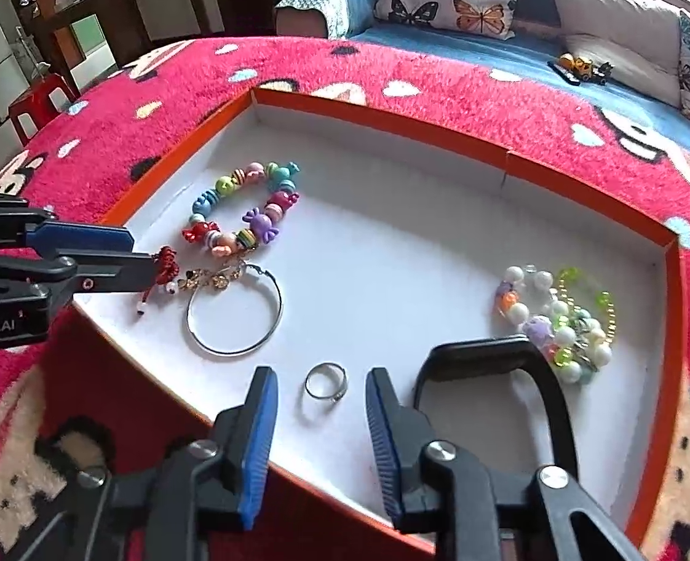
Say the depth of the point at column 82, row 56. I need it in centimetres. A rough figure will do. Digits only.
287
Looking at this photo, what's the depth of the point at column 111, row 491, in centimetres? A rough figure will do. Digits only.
6
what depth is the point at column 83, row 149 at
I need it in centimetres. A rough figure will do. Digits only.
30
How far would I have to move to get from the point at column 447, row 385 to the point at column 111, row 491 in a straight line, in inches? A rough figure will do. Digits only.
5
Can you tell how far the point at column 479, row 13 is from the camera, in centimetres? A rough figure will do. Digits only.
112
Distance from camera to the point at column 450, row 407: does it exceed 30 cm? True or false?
false
